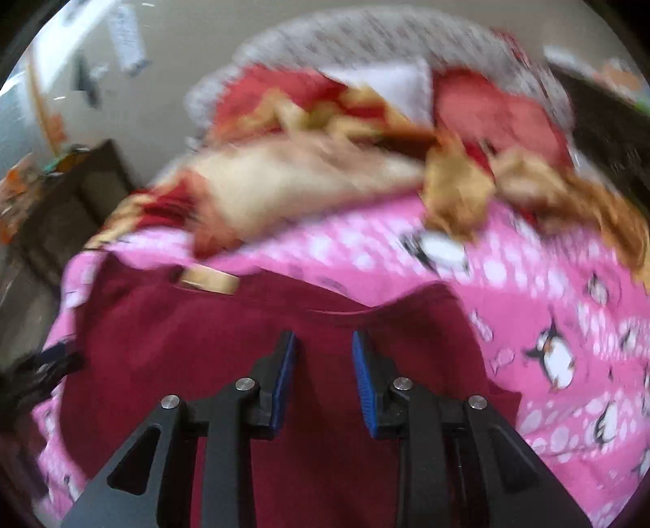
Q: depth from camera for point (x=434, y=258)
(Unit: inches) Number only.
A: 6.5
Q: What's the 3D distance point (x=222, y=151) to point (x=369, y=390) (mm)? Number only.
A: 279
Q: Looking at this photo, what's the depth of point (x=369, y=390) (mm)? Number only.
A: 77
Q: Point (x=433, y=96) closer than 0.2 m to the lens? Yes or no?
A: no
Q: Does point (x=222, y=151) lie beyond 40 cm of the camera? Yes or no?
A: no
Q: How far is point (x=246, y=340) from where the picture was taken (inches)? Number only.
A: 4.9
